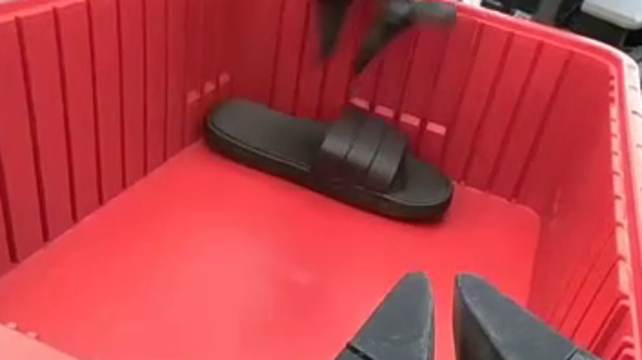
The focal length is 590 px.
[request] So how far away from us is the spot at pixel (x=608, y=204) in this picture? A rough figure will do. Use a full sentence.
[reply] The depth of the spot at pixel (x=608, y=204) is 0.33 m.
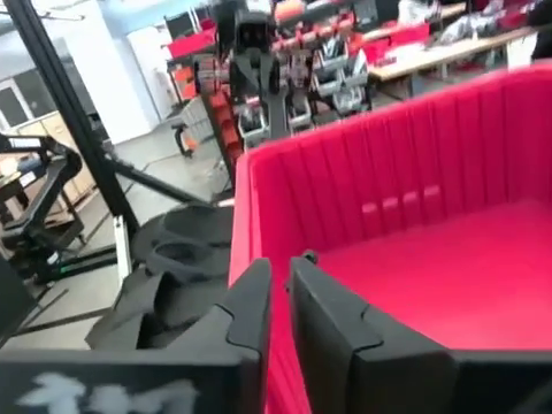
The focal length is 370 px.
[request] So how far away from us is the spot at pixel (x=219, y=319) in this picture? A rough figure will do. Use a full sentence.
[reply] The depth of the spot at pixel (x=219, y=319) is 0.07 m.
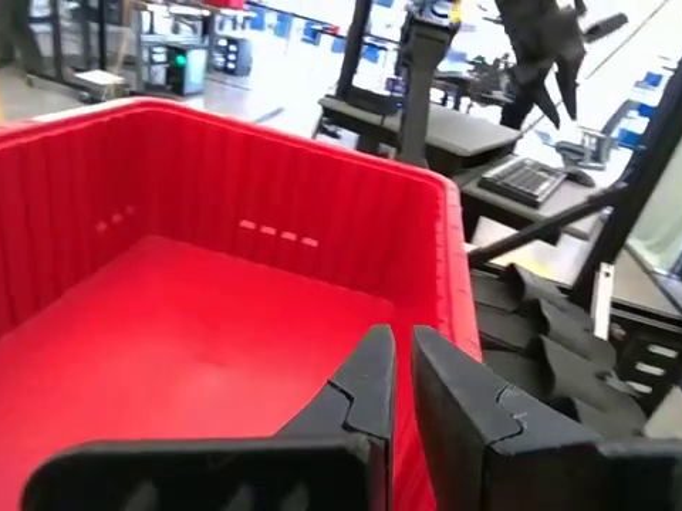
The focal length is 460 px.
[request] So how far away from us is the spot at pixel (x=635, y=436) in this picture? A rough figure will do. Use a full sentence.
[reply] The depth of the spot at pixel (x=635, y=436) is 0.49 m.
